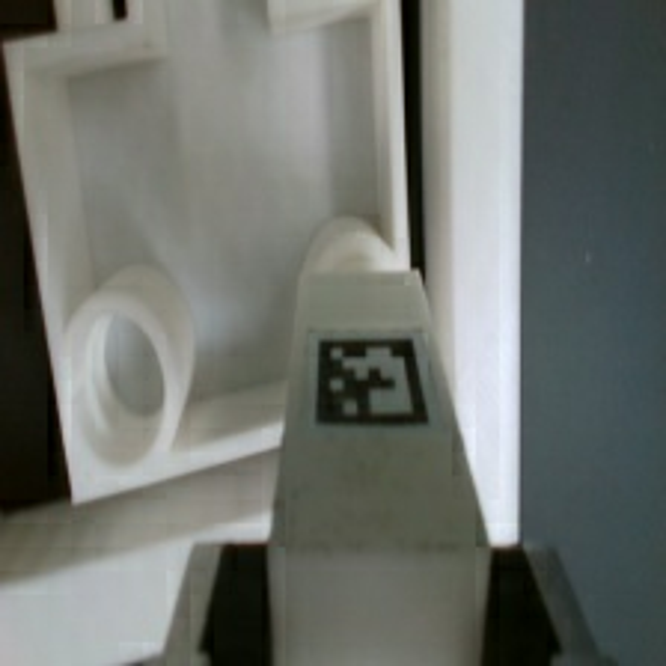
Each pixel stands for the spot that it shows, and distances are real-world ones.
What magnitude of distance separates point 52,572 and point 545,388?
173 millimetres

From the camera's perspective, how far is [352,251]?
0.401 feet

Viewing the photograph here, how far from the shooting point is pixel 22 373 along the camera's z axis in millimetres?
156

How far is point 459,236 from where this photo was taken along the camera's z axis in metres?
0.140

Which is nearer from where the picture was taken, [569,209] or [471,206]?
[471,206]

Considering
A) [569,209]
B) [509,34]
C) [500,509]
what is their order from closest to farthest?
[509,34]
[500,509]
[569,209]

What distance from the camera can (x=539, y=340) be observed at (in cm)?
18.0

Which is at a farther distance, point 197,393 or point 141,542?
point 197,393

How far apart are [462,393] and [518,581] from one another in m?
0.072

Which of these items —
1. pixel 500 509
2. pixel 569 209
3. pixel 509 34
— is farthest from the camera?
pixel 569 209

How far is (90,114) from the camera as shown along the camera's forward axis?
151mm

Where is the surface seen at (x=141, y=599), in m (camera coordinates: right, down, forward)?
(-0.059, 0.046, 0.142)

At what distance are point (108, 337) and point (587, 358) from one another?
173 millimetres

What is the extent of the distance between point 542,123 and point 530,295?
0.117ft

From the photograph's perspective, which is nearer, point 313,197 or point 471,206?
point 471,206

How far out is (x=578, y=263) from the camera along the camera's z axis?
17.8cm

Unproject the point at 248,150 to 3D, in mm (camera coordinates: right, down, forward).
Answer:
(-30, -34, 159)

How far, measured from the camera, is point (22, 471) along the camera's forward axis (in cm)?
16.1

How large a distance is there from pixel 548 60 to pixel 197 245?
128 millimetres

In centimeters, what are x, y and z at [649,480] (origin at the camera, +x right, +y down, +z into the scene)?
(12.8, 3.5, 19.3)

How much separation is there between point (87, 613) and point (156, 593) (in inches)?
0.80

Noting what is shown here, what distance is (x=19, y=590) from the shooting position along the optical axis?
0.139 m

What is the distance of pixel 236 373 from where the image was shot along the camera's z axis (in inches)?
6.56
